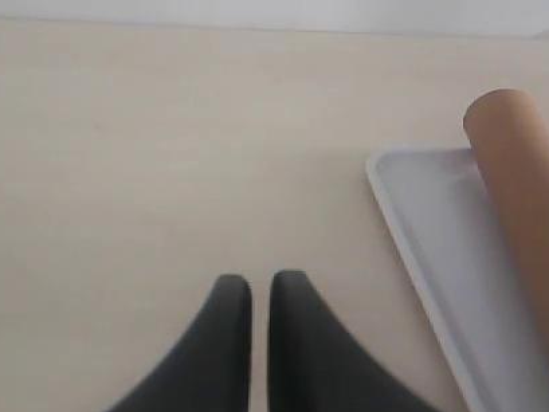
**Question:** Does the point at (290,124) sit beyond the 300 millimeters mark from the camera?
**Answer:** yes

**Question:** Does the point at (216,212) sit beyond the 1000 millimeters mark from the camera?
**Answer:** no

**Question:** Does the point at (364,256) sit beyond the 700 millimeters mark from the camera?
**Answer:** no

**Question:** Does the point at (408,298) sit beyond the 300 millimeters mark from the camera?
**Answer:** yes

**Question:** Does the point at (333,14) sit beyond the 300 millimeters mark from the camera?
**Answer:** yes

